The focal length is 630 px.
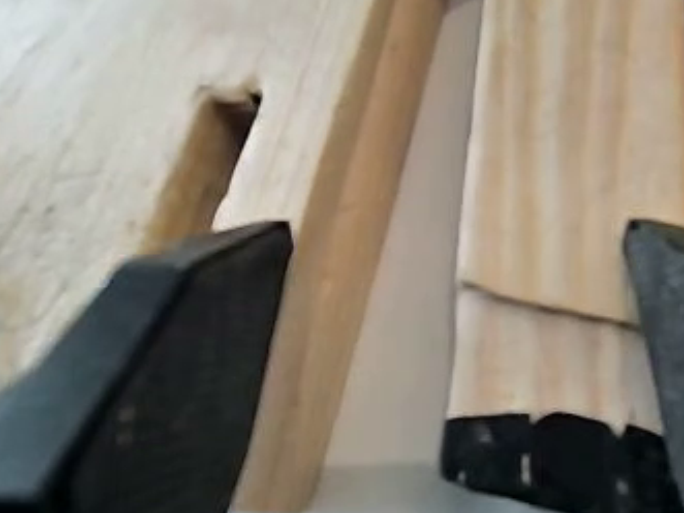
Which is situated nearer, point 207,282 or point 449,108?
point 207,282

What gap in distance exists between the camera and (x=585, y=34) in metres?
0.103

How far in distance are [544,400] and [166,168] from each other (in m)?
0.080

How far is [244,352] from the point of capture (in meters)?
0.089

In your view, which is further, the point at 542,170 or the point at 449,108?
the point at 449,108

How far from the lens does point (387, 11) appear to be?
120mm

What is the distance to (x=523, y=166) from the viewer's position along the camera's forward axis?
0.101 meters

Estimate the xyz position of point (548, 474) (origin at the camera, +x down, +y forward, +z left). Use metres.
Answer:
(0.030, 0.086, -0.029)

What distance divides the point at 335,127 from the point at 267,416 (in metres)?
0.050

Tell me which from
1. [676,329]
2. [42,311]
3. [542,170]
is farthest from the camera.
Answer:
[42,311]

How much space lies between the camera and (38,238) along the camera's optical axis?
0.431 ft

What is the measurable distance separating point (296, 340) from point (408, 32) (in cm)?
6.6

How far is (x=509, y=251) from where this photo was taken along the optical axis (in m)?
0.097

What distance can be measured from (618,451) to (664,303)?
0.022 meters

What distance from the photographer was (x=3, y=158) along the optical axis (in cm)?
14.5

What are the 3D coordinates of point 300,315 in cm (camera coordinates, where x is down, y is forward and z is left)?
(1.0, 10.9, 0.7)

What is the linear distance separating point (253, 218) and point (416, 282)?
34mm

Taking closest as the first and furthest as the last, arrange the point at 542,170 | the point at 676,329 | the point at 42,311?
the point at 676,329, the point at 542,170, the point at 42,311

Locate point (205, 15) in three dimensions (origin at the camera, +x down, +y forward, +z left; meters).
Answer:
(-0.051, 0.136, 0.028)

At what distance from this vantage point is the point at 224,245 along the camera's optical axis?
0.087 m

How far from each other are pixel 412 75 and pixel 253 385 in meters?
0.074

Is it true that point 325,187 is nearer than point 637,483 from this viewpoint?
No

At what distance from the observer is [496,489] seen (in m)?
0.088
